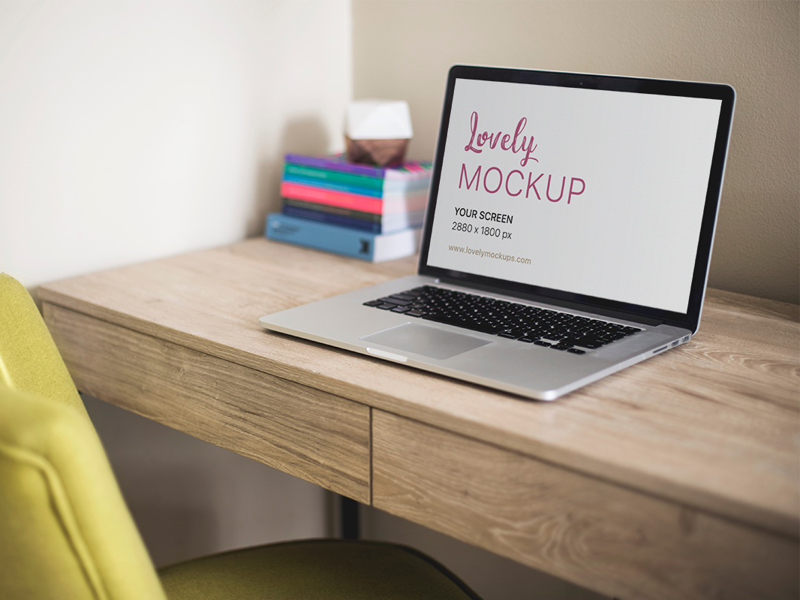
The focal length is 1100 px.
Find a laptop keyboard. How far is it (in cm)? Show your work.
Location: (504, 318)
Endpoints: (369, 302), (637, 331)
Size in the image = sqrt((637 - 369)^2 + (331 - 302)^2) = 270 px
True size ≈ 26.4 cm
Distance from the camera = focal length * true size / size in the image = 1100 * 26.4 / 270 = 107.6 cm
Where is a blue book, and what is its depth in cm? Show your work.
Location: (342, 238)
Endpoints: (265, 227), (416, 248)
Size in the image = sqrt((416 - 265)^2 + (248 - 227)^2) = 152 px
True size ≈ 18.8 cm
Distance from the camera = focal length * true size / size in the image = 1100 * 18.8 / 152 = 136.1 cm
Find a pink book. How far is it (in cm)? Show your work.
Location: (355, 199)
Endpoints: (281, 192), (423, 206)
Size in the image = sqrt((423 - 281)^2 + (206 - 192)^2) = 143 px
True size ≈ 17.8 cm
Distance from the camera = focal length * true size / size in the image = 1100 * 17.8 / 143 = 136.9 cm
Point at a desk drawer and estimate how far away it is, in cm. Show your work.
Location: (219, 402)
Endpoints: (43, 316), (368, 462)
Size in the image = sqrt((368 - 43)^2 + (462 - 316)^2) = 356 px
True size ≈ 34.6 cm
Distance from the camera = focal length * true size / size in the image = 1100 * 34.6 / 356 = 106.9 cm
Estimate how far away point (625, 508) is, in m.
0.845
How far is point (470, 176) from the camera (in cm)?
118.8
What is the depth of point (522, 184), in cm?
115.0
